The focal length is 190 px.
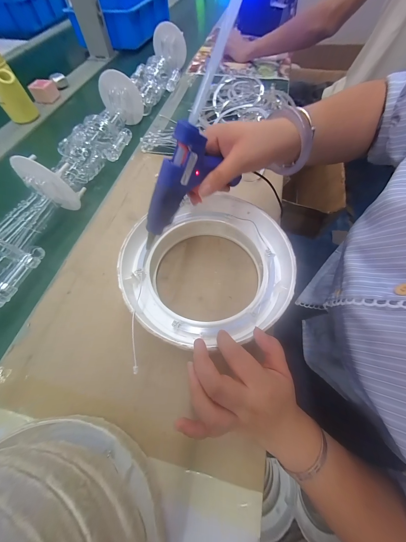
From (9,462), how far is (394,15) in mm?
1062

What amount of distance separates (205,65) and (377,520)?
1.048 m

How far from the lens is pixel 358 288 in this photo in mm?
207

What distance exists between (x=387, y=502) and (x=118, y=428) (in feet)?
0.902

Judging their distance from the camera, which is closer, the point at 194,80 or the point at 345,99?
the point at 345,99

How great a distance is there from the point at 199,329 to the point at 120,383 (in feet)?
0.397

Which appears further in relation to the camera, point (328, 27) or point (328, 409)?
point (328, 27)

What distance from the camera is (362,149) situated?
0.901 ft

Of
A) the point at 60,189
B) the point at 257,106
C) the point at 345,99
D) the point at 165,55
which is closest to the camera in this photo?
the point at 345,99

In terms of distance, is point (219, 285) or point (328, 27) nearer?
point (219, 285)

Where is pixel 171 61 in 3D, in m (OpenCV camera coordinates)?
(-0.100, -0.655, 0.603)

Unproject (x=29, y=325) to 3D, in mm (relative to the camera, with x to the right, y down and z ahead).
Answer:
(-239, 74, 266)

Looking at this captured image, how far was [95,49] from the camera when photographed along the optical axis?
67.5 centimetres

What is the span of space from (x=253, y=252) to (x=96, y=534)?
30.6 cm

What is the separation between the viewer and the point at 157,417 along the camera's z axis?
0.724ft

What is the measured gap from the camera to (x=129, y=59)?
0.747m

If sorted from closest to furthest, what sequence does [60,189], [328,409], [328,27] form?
[328,409]
[60,189]
[328,27]

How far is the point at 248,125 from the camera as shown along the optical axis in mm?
195

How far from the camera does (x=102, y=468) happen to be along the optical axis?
0.535 feet

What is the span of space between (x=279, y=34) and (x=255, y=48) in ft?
0.236

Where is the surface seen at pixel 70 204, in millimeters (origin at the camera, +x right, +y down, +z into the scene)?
(-244, -123, 355)

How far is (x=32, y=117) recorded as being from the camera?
0.505 metres

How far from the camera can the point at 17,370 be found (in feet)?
0.784
